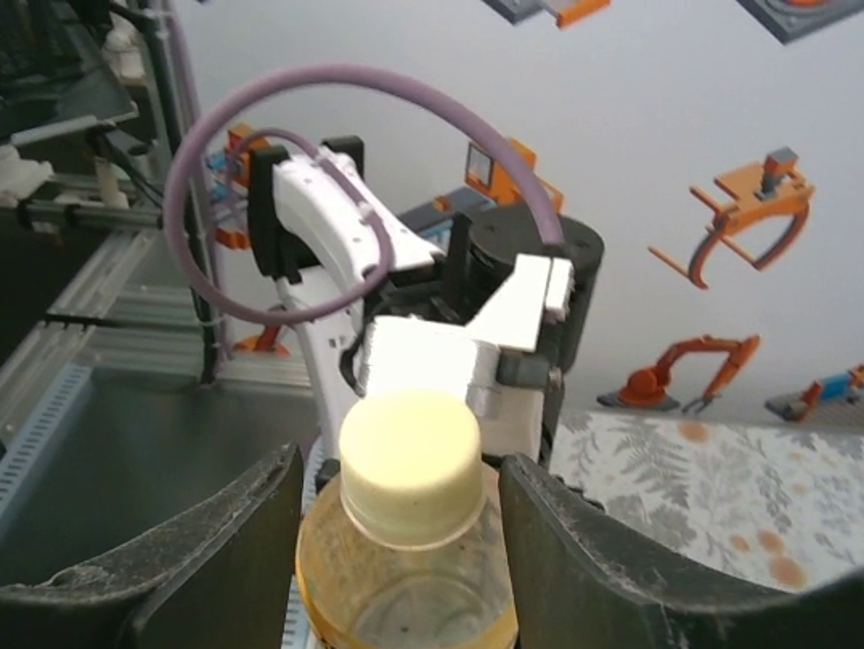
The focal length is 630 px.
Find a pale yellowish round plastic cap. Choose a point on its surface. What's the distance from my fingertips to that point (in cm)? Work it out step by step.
Where the fingertips would meet: pixel (400, 464), depth ~ 14.9 cm
Pale yellowish round plastic cap: pixel (413, 493), depth ~ 11.8 cm
Ahead = object depth - fingertip depth = 11.8 - 14.9 = -3.1 cm
Right of the fingertips ~ 0.3 cm
Down from the fingertips ~ 0.2 cm
Distance = sqrt(ahead**2 + right**2 + down**2) = sqrt((-3.1)**2 + 0.3**2 + 0.2**2) = 3.1 cm
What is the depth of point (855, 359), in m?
0.863
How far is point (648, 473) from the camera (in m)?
0.807
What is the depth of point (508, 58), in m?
0.641
